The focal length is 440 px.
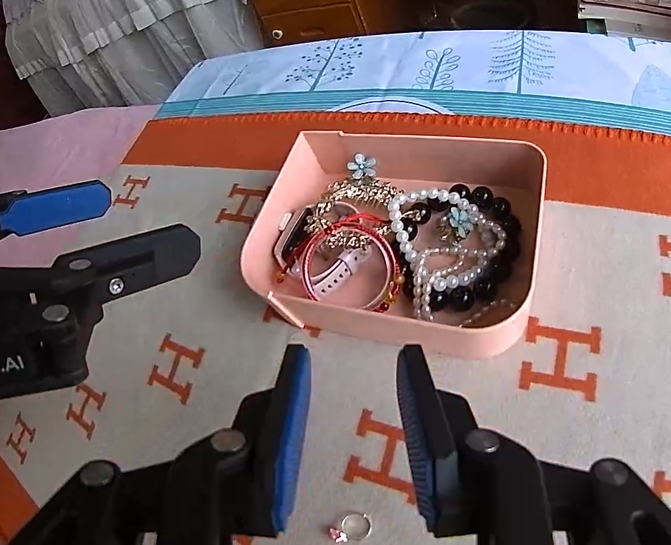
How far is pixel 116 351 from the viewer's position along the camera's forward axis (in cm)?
34.0

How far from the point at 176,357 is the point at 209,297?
0.05 metres

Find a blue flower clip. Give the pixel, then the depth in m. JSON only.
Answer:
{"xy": [364, 163], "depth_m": 0.308}

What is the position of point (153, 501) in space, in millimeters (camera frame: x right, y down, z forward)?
(-34, 44, 69)

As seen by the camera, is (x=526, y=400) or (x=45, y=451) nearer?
(x=526, y=400)

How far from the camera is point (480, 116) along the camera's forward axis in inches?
12.73

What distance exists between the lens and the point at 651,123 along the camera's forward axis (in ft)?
0.87

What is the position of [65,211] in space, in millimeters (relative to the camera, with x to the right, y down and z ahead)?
(-132, -27, 183)

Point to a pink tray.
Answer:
(532, 209)

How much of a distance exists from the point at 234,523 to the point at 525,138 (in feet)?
1.05

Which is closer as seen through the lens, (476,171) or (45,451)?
(476,171)

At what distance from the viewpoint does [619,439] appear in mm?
186

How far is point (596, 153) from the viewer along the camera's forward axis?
271mm

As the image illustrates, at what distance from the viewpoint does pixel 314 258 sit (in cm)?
29.5

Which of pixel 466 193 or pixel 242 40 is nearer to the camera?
pixel 466 193

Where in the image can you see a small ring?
(353, 525)

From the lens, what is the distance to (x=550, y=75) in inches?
12.81

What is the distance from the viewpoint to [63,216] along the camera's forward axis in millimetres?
183

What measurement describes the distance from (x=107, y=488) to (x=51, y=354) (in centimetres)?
4.1

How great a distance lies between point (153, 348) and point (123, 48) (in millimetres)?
1467
